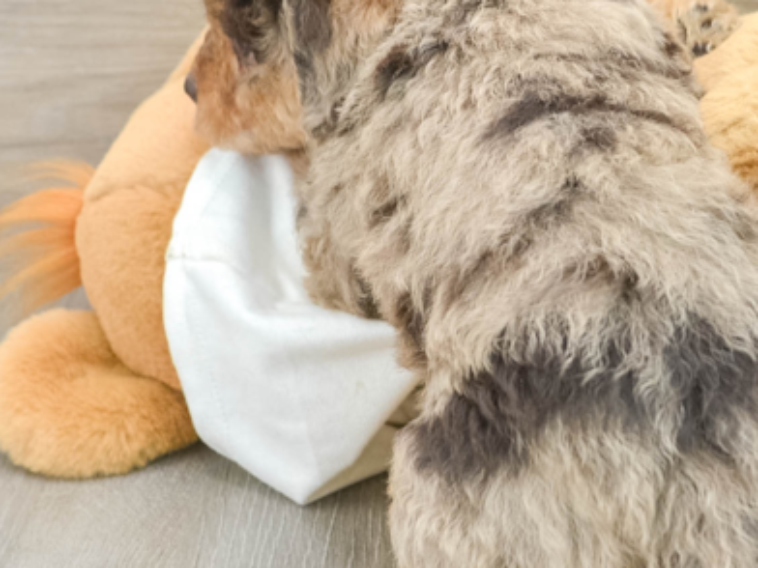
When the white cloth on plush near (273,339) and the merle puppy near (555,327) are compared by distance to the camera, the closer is the merle puppy.
